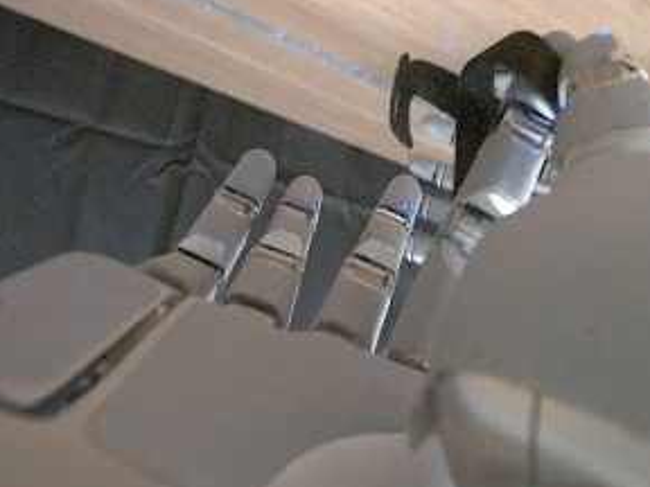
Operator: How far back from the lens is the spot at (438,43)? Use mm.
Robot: About 285 millimetres
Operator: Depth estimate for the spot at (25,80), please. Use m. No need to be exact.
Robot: About 0.55 metres
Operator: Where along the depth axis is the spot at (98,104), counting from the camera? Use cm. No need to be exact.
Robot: About 58 centimetres
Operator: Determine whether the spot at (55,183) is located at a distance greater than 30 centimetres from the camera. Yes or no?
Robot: Yes
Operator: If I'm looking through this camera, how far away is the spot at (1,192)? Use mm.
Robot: About 551 millimetres
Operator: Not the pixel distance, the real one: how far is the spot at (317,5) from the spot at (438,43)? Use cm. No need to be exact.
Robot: About 7 centimetres
